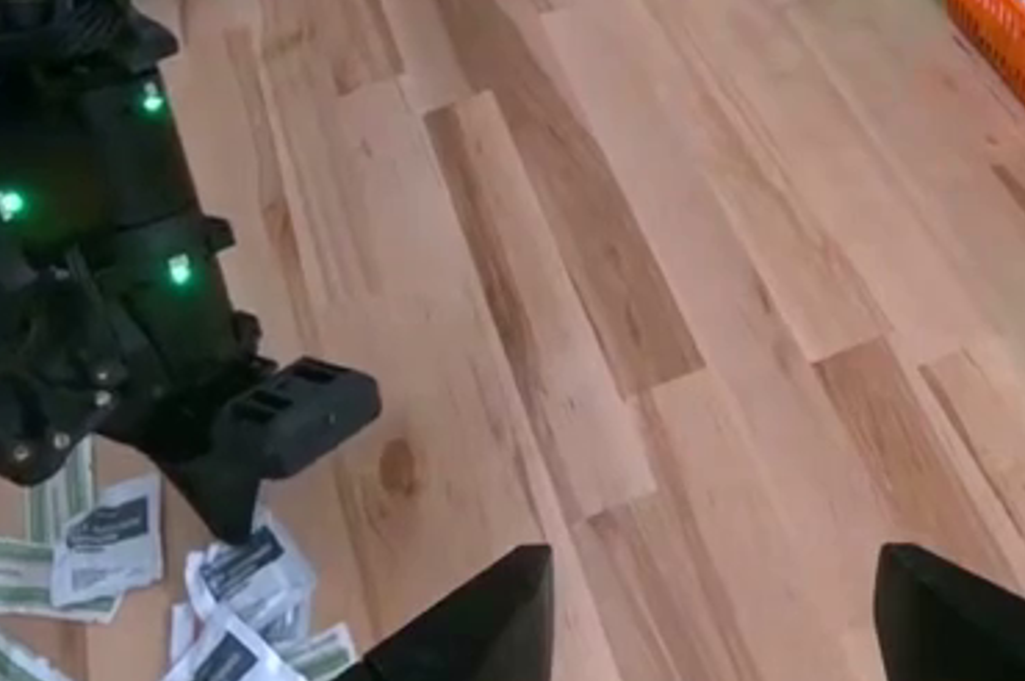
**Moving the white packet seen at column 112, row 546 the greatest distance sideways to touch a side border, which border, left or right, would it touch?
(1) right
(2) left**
(1) right

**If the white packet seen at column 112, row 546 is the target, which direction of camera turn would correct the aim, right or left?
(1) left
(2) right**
(1) left

